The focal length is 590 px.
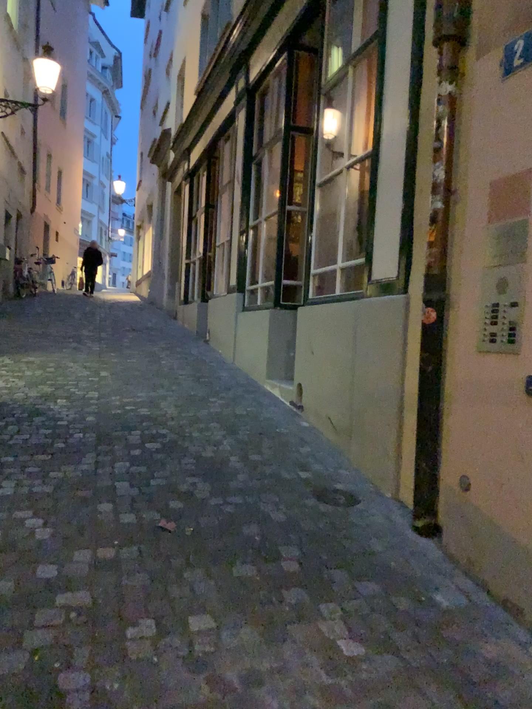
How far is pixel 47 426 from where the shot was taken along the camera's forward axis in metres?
4.07

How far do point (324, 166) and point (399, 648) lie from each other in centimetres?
379

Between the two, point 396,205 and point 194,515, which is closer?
point 194,515

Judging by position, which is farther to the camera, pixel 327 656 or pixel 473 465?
pixel 473 465

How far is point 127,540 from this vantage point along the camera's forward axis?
8.47ft

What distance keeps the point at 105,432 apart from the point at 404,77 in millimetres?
2944

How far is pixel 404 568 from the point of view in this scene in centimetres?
256

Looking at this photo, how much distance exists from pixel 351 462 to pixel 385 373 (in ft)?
2.22

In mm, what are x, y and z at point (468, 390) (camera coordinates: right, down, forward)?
(913, 197, 2633)

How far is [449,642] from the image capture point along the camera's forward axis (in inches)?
82.1

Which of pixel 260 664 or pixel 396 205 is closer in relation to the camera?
pixel 260 664

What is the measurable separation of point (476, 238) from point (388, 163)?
3.92 feet

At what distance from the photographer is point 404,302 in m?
3.20

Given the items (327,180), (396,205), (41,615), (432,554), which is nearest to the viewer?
(41,615)

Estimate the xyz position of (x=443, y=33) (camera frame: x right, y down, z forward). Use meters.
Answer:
(0.91, -1.61, 3.01)

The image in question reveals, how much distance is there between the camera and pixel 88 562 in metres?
2.37

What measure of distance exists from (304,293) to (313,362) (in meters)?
0.70

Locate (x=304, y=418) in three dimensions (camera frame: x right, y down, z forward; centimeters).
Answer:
(31, 56, 462)

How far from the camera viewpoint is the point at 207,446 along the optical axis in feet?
12.7

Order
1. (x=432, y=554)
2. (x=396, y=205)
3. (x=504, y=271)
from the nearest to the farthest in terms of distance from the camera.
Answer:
(x=504, y=271)
(x=432, y=554)
(x=396, y=205)

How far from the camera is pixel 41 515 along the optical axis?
9.05ft

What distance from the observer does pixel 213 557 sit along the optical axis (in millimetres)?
2504

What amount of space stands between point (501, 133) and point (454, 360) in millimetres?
1012
